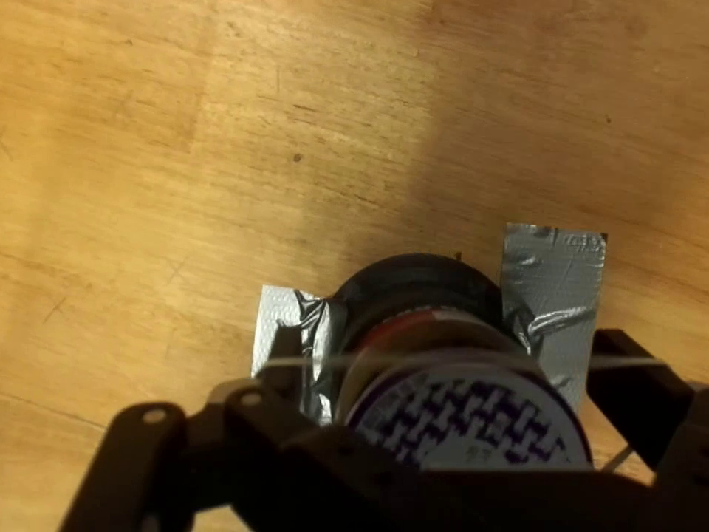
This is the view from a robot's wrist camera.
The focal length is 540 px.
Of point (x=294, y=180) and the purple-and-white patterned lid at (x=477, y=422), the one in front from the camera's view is the purple-and-white patterned lid at (x=477, y=422).
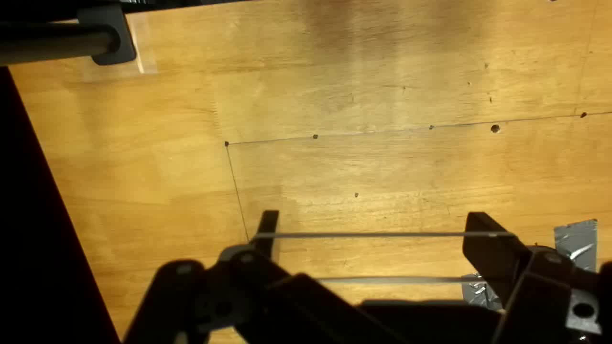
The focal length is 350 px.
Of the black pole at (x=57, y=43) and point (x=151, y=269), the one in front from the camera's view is the black pole at (x=57, y=43).
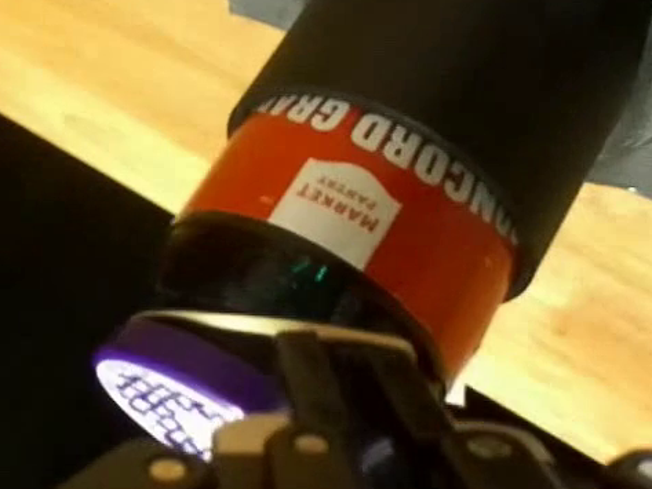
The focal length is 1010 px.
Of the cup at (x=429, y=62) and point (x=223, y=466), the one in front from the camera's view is point (x=223, y=466).
